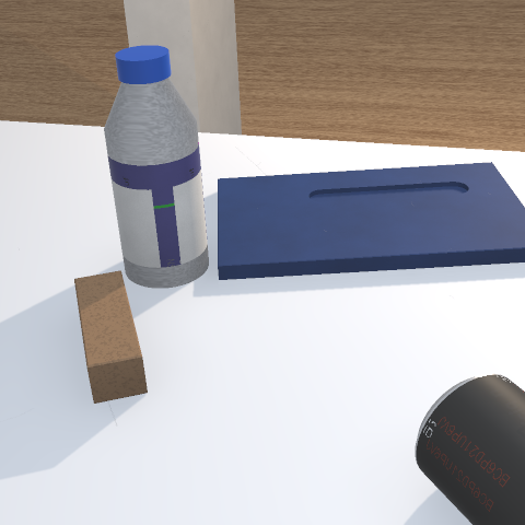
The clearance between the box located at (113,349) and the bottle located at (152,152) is 2 centimeters.
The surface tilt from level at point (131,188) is 90°.
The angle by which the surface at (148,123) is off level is 63°.
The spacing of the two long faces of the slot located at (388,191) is 2 centimeters.
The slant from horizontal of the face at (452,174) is 0°.
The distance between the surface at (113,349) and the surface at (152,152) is 12 centimeters.
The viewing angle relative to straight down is 59°.
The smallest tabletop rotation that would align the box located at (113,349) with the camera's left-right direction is 74°.
